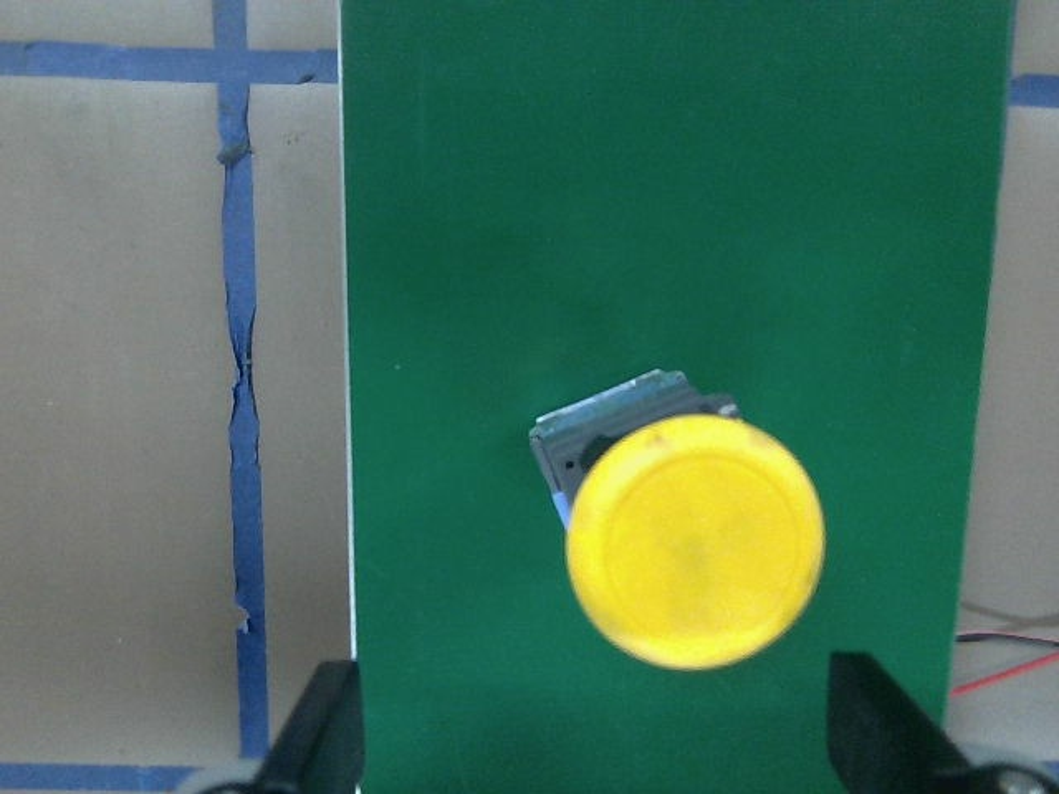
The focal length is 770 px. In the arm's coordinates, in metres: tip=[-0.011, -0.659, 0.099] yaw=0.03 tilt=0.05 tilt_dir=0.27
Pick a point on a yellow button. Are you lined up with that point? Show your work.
Yellow button: at (697, 533)
Going straight down, the gripper lands at: (575, 618)
Error right in the image ≈ 0.017 m
Error up in the image ≈ 0.036 m
Image right, in the arm's axes = (cos(yaw), sin(yaw)) = (cos(0.03), sin(0.03)) = (1.000, 0.030)
Image up, in the arm's axes = (-sin(yaw), cos(yaw)) = (-0.030, 1.000)
Move = error right * image right + error up * image up = 0.017 * (1.000, 0.030) + 0.036 * (-0.030, 1.000) = (0.016, 0.037) m
New position = tip + move = (-0.011, -0.659) + (0.016, 0.037) = (0.005, -0.622) m
Distance to move = sqrt(0.016^2 + 0.037^2) = 0.040 m
Lined up (within 0.02 m)? 0.040 >= 0.02, so no
